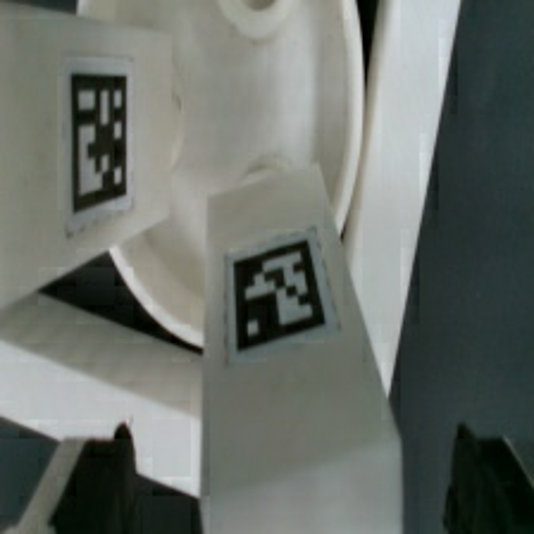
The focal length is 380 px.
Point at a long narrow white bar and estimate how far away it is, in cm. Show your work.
Pixel: (413, 41)
Endpoints: (359, 184), (422, 195)
Apparent span = √((422 - 359)² + (195 - 184)²) = 64 px
Real span ≈ 2.2 cm
Distance from the camera = focal length × real span / apparent span = 380 × 2.2 / 64 = 13.1 cm
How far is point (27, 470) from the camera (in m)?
0.20
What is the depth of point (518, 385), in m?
0.17
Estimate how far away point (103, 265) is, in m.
0.18
